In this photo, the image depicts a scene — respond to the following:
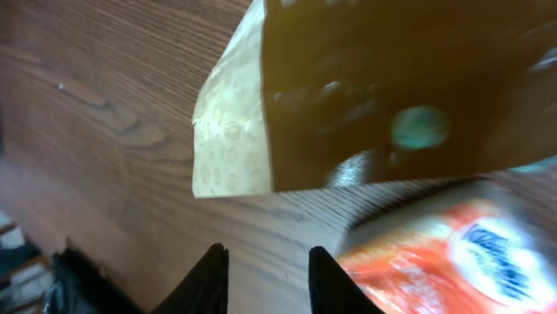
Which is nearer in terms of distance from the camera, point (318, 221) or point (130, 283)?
point (318, 221)

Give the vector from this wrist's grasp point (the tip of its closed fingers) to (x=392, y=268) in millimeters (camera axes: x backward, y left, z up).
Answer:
(-23, -49, -12)

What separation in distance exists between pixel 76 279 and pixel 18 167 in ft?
0.520

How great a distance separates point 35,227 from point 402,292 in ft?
1.422

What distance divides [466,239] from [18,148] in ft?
1.403

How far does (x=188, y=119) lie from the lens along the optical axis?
0.615 ft

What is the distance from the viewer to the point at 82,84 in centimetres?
23.2

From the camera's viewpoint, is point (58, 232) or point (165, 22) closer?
point (165, 22)

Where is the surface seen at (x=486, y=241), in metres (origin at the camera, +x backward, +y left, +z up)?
(-0.100, -0.075, -0.031)

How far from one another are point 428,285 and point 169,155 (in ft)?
0.574

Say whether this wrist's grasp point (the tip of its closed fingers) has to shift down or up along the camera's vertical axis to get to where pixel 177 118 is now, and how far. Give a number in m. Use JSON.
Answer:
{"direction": "up", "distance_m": 0.060}

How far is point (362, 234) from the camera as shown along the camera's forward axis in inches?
5.38

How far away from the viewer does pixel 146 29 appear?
18.4 centimetres

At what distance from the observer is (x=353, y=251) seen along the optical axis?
0.127 metres

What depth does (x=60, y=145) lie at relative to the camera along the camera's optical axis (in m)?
0.275

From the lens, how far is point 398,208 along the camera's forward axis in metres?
0.137

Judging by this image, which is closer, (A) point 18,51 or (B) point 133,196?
(B) point 133,196

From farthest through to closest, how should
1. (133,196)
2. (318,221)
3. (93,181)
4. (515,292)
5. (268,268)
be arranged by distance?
(93,181) → (133,196) → (268,268) → (318,221) → (515,292)

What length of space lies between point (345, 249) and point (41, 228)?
39.1 cm

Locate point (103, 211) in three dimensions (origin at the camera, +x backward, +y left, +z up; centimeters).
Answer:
(-26.9, 16.6, -5.3)

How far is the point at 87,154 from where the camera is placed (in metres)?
0.256

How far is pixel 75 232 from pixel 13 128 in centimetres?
13.6

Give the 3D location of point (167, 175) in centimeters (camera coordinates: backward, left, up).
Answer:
(-21.2, 8.1, -1.5)

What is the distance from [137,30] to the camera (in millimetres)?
187

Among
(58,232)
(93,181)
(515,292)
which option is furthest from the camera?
(58,232)

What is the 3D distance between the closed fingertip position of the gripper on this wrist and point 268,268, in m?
0.102

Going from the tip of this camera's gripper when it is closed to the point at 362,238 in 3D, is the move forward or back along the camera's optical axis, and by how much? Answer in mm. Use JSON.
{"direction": "forward", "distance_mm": 37}
